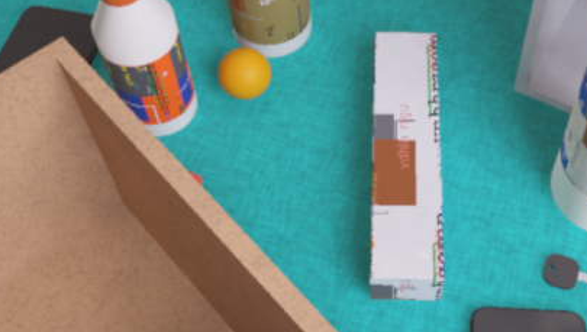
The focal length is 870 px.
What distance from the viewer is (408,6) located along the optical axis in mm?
717

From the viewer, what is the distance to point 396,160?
59.9 centimetres

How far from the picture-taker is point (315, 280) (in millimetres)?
596

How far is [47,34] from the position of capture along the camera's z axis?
2.351ft

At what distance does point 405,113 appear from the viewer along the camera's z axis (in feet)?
2.03

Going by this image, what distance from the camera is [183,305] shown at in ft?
1.94

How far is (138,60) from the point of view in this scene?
58.9 cm
